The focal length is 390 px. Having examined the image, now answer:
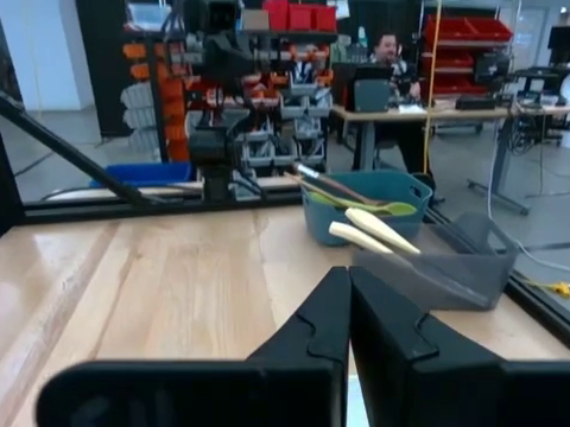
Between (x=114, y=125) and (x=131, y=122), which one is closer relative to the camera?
(x=131, y=122)

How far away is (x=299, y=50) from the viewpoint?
214.8 cm

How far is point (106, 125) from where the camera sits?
13.944ft

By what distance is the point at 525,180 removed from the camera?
3.394 m

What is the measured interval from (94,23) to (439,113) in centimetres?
348.4

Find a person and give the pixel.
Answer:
(382, 50)

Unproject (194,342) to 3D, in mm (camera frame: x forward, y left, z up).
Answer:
(419, 97, -139)

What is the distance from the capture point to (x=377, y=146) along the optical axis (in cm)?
247.0

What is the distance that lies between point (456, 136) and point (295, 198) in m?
4.897

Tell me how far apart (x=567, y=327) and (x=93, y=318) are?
533mm

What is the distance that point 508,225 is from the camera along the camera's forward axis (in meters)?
2.568

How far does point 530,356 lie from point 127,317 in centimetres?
44.6

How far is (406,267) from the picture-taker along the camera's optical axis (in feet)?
1.426

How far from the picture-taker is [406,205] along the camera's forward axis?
0.631 meters

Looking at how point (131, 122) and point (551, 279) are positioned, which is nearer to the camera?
point (551, 279)

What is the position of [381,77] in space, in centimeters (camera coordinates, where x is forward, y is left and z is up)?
(223.0, -57.2, 80.0)

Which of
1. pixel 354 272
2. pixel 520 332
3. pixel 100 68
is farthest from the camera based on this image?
pixel 100 68

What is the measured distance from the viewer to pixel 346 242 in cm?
60.5
